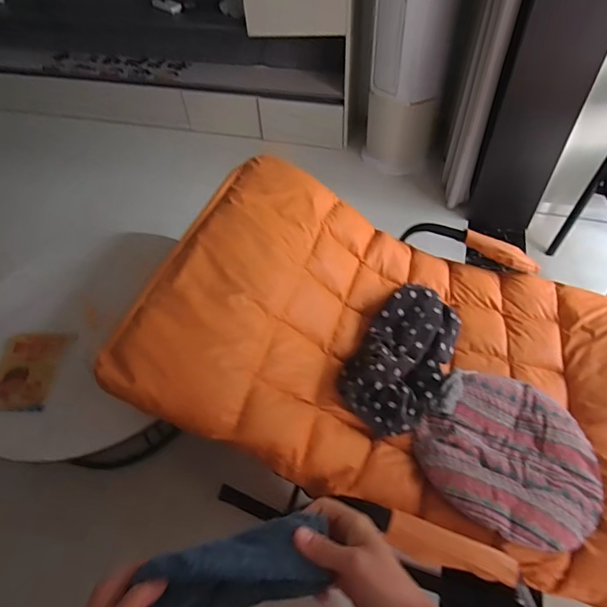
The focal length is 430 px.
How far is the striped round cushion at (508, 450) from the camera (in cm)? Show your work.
Endpoints: (425, 412), (600, 521)
Real span ≈ 47.8 cm
Apparent span = √((600 − 425)² + (521 − 412)²) = 206 px
Depth = focal length × real span / apparent span = 430 × 47.8 / 206 = 99.8 cm
